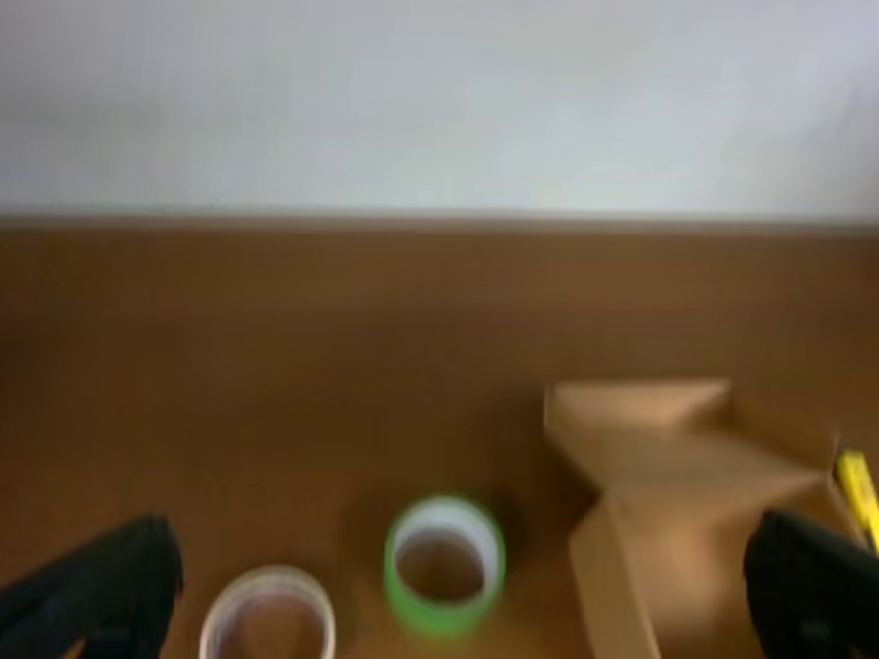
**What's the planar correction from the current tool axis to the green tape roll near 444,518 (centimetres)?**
Left 2 centimetres, down 28 centimetres.

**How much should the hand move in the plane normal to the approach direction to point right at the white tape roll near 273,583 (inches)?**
Left 6 inches, down 11 inches.

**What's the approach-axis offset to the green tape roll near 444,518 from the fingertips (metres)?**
0.29 metres.

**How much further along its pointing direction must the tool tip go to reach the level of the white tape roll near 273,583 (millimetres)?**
240 millimetres.

